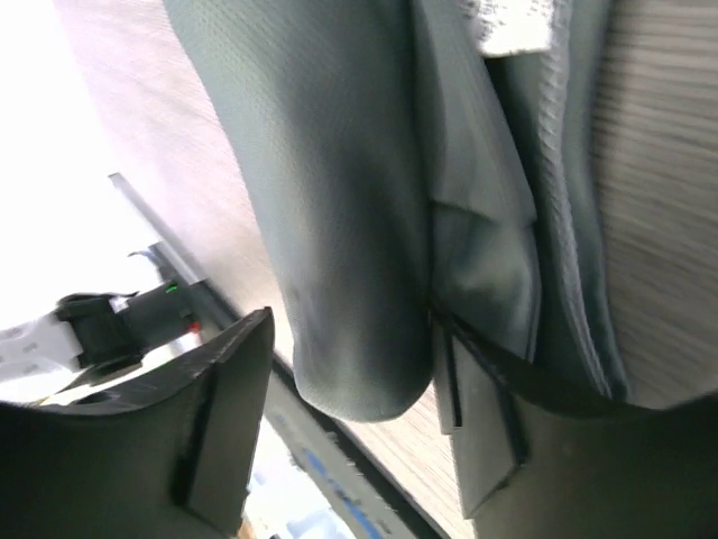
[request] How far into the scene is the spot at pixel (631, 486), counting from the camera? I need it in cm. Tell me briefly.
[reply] 5.0 cm or so.
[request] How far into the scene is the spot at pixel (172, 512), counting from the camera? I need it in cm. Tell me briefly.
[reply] 7.8 cm or so.
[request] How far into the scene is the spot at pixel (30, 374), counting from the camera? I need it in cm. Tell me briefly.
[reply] 35.6 cm or so.
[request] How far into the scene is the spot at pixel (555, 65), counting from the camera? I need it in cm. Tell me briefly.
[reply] 8.9 cm or so.
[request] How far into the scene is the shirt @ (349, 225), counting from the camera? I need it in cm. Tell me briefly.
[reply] 11.5 cm or so.
